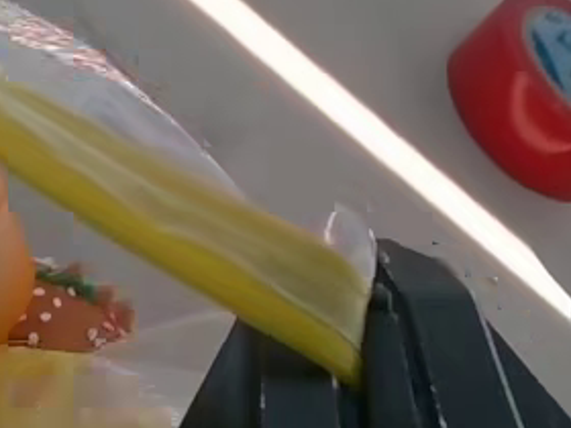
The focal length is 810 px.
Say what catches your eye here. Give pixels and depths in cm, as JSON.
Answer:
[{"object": "strip", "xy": [127, 200], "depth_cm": 6.8}]

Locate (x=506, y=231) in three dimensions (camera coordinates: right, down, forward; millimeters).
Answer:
(109, 9, 399)

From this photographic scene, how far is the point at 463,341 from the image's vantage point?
0.228 feet

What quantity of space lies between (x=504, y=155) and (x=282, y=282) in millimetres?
365

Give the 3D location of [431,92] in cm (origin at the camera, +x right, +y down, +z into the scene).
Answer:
(7.7, -6.4, 42.4)

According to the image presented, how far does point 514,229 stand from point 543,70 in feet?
0.265

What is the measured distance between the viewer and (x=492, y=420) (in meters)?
0.064

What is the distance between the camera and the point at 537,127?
0.403 meters

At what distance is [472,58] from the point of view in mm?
425

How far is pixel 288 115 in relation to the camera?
1.179 feet

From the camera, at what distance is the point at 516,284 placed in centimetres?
38.4

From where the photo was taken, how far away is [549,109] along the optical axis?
39.6cm

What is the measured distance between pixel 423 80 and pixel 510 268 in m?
0.109

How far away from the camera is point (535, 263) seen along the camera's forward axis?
0.399m
